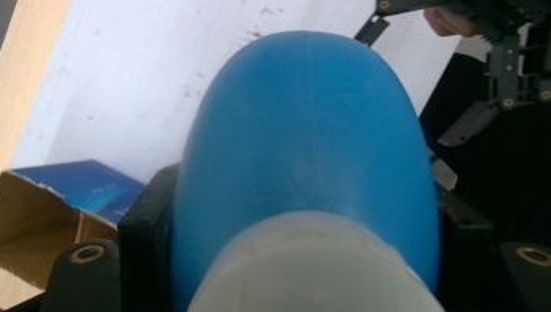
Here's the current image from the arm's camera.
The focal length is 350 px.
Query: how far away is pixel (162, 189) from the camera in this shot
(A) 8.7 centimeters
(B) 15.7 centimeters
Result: (A)
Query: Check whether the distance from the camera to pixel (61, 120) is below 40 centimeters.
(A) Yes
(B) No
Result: (B)
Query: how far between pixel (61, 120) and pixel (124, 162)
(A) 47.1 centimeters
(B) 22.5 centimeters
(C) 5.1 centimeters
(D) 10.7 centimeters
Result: (D)
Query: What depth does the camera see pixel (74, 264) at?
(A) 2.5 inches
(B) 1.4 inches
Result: (A)
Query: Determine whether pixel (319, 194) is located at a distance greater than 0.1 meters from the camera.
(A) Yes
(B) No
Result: (B)
